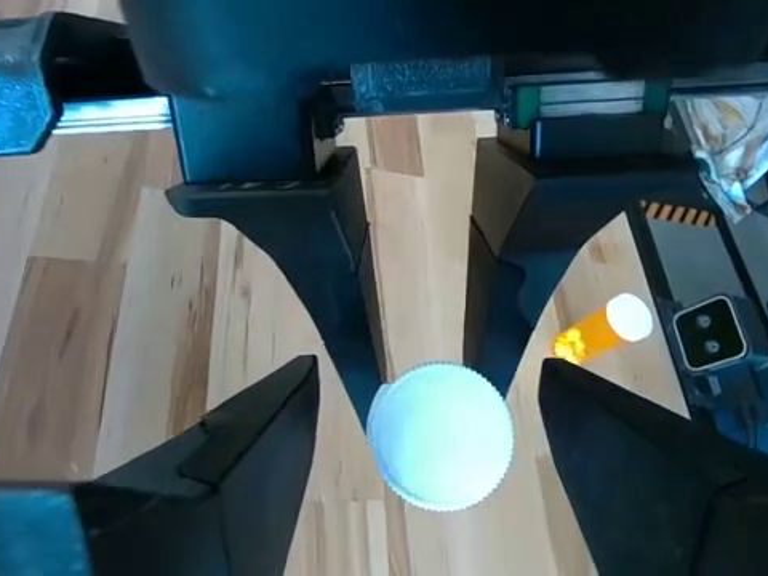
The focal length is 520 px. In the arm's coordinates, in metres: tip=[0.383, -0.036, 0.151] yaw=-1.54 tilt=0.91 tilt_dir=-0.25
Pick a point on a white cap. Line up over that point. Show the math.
White cap: pixel (439, 432)
Spot straight below the gripper: (294, 496)
Gap right in the picture ≈ -0.004 m
Gap up in the picture ≈ -0.013 m, ignoring height (the point only appears above the landing spot because of the viewpoint)
Picture right, in the arm's axes = (cos(yaw), sin(yaw)) = (cos(-1.54), sin(-1.54)) = (0.031, -1.000)
Picture up, in the arm's axes = (-sin(yaw), cos(yaw)) = (1.000, 0.031)
Move = gap right · picture right + gap up · picture up = -0.004 · (0.031, -1.000) + (-0.013) · (1.000, 0.031) = (-0.013, 0.004) m
New position = tip + move = (0.383, -0.036) + (-0.013, 0.004) = (0.370, -0.032) m
Distance to move = √((-0.013)² + 0.004²) = 0.014 m
Lined up before moving (within 0.02 m)? 0.014 < 0.02, so yes
